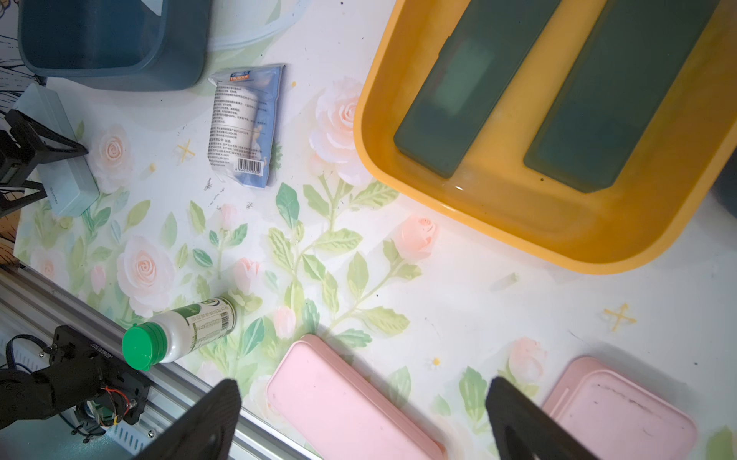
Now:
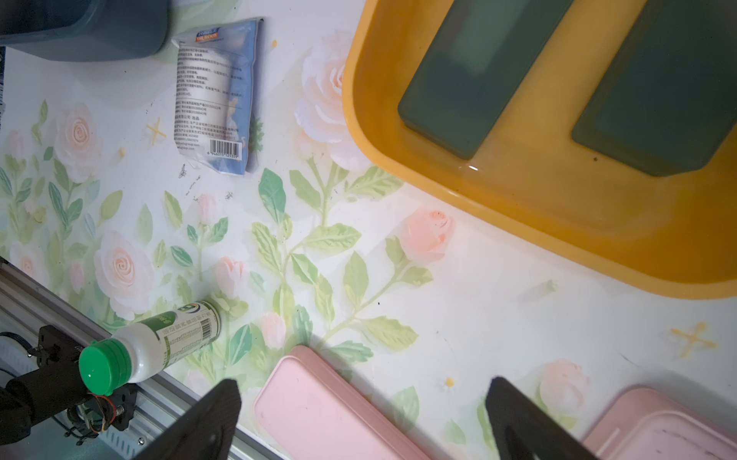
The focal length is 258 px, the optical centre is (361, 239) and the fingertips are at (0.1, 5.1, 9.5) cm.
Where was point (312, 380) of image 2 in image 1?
[320, 360]
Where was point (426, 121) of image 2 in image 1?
[416, 149]
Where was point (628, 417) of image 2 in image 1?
[575, 379]
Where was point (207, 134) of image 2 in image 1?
[236, 154]
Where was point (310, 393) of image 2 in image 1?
[319, 373]
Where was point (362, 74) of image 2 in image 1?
[369, 110]
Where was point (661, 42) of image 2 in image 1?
[578, 99]
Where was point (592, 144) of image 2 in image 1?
[538, 168]
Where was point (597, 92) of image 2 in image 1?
[539, 131]
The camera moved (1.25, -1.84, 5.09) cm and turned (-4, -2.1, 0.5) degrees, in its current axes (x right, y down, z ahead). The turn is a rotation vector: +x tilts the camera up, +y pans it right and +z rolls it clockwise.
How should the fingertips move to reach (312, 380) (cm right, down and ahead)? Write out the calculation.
Same point in image 1: (320, 360)
Lens distortion: small
With the camera's turn undone = (320, 360) rotated by (4, 2.1, -0.5) degrees = (332, 338)
Disparity in y = 338 - 380 = -42 px
Pixels from centre = 338 - 239 = 99 px
Depth = (focal length · move down - pixels from centre · move ahead) / disparity = (258 · (-1.84) - 99 · 5.09) / (-42) = (-474.72 - 503.91) / (-42) = -978.63 / (-42) = 23.3 cm
Right of the camera ≈ -4.5 cm
Down from the camera ≈ 11.8 cm
Offset = (right, down, depth) - fingertips = (-4.5, 11.8, 23.3) - (0.1, 5.1, 9.5) = (-4.6, 6.7, 13.8) cm
Between the fingers? no
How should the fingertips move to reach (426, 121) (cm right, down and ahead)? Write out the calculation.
Same point in image 1: (416, 149)
Lens distortion: small
With the camera's turn undone = (416, 149) rotated by (4, 2.1, -0.5) degrees = (427, 127)
Disparity in y = 127 - 121 = 6 px, too small to triangulate
Depth by eye ≈ 19.3 cm
Right of the camera ≈ 4.9 cm
Down from the camera ≈ -8.3 cm
Offset = (right, down, depth) - fingertips = (4.9, -8.3, 19.3) - (0.1, 5.1, 9.5) = (4.8, -13.4, 9.8) cm
Between the fingers? no
